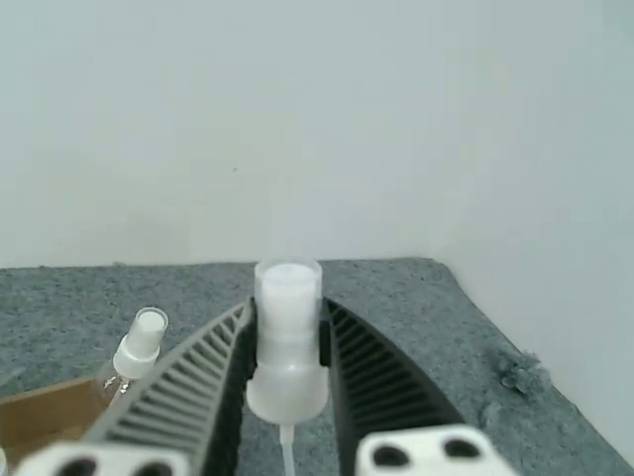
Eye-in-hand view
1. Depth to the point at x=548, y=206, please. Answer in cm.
60.8 cm from the camera.
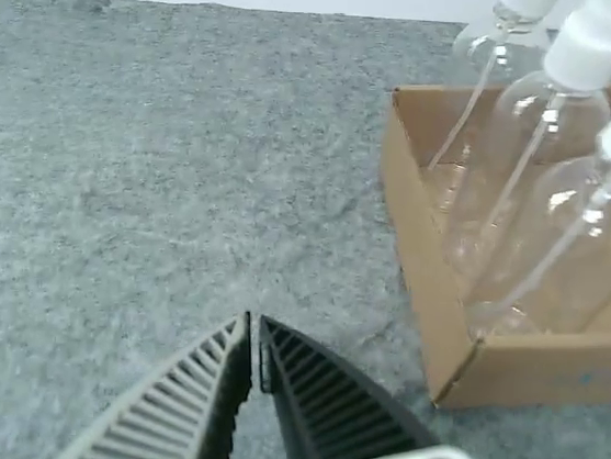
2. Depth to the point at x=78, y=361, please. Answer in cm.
24.0 cm from the camera.
